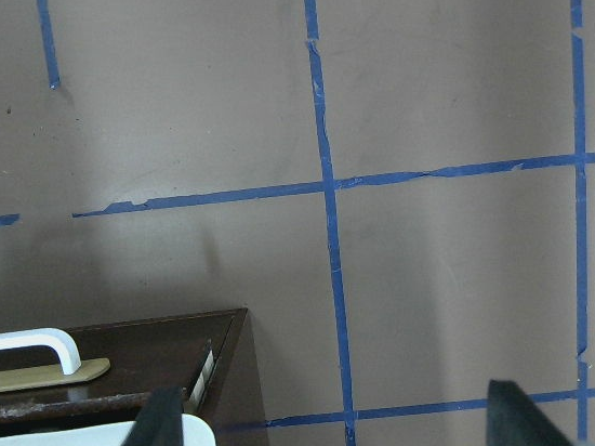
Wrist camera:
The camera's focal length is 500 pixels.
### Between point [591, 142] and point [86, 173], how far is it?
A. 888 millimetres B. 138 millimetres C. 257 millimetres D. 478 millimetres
D

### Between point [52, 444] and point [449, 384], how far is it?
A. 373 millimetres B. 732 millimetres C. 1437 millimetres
A

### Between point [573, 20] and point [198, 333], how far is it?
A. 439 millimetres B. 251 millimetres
A

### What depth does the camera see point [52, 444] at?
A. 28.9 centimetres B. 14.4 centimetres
A

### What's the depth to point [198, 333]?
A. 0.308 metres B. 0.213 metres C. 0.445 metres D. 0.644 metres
C

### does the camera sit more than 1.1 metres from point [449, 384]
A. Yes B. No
B

